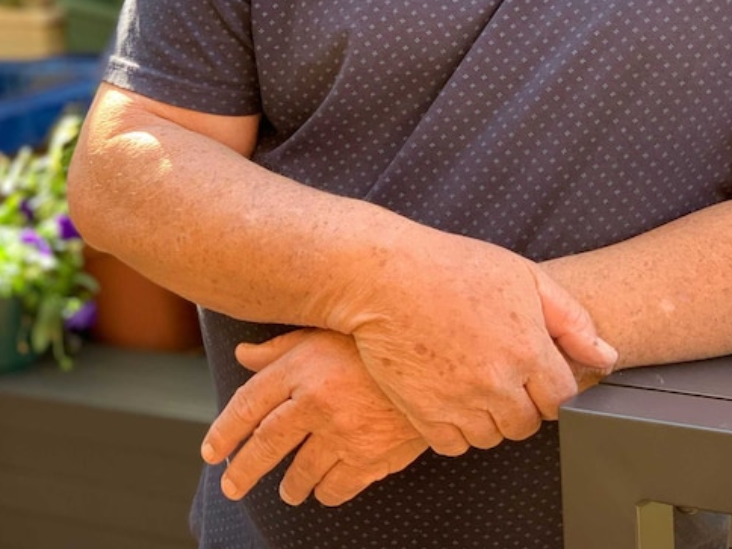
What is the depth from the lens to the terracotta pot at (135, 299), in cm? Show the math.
Edges: (86, 269), (200, 335)
True span parallel to the image plane ≈ 17.0 cm
Span in pixels = √((200 − 86)² + (335 − 269)²) = 132 px
Focal length ≈ 1410 px
Distance = focal length × true span / span in pixels = 1410 × 17.0 / 132 = 181.6 cm
